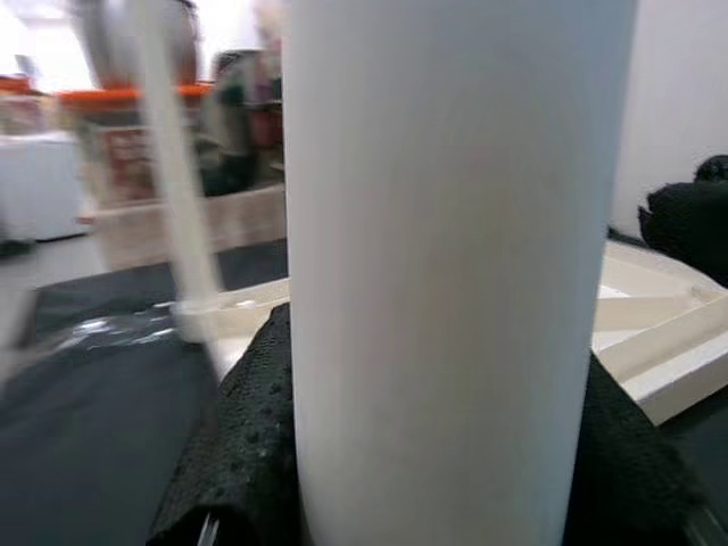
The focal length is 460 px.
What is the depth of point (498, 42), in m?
0.051
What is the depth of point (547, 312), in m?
0.060
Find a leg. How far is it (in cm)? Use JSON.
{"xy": [449, 262], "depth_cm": 5.7}
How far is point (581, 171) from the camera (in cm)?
5.7
